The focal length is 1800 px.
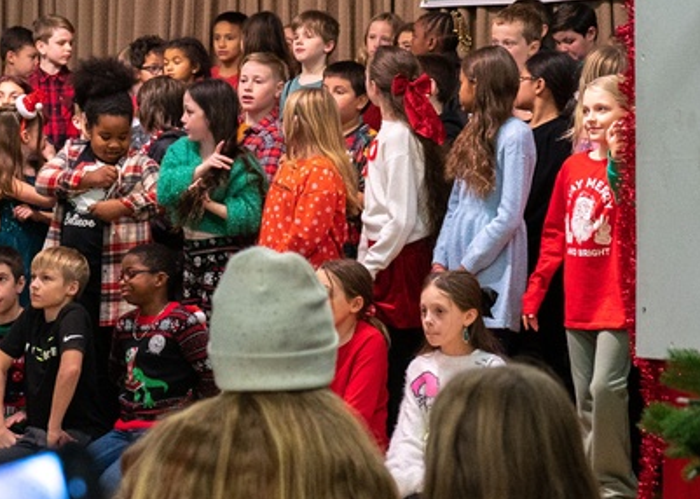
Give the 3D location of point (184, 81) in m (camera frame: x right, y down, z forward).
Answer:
(-0.67, -0.68, 7.36)

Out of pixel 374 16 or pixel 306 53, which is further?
pixel 374 16

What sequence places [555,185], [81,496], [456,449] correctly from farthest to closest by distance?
[555,185] → [456,449] → [81,496]

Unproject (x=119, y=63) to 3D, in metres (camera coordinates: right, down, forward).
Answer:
(-0.94, -0.76, 7.41)

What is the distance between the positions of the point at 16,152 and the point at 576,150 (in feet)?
9.05

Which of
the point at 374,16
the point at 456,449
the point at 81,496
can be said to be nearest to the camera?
the point at 81,496

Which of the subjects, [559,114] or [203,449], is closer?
[203,449]

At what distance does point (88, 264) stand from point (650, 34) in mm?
2811

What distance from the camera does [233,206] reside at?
625 cm

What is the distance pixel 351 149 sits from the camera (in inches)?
257

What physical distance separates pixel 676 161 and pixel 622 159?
0.55 meters

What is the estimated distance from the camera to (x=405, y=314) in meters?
6.22

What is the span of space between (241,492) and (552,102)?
368 cm

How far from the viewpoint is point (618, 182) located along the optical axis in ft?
15.7

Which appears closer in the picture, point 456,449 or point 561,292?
point 456,449

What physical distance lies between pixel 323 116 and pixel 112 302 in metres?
1.17

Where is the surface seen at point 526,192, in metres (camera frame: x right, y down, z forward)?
(0.58, -0.19, 5.93)

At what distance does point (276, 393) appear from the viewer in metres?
2.83

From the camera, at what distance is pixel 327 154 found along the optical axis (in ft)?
19.5

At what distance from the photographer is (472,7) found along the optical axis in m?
8.18

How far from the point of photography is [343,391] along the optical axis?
17.2 feet

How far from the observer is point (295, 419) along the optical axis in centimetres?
278

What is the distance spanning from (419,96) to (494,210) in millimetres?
751
